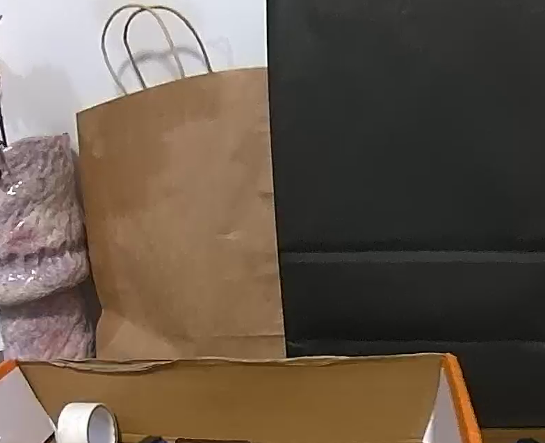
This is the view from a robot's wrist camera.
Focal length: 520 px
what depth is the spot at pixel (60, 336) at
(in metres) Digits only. 0.473
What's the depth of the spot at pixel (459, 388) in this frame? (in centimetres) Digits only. 24.9
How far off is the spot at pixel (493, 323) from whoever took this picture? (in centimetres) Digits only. 31.6
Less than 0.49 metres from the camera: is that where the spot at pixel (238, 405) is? yes
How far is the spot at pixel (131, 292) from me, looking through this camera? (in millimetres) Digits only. 465
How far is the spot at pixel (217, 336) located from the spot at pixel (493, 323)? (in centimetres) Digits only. 22.1
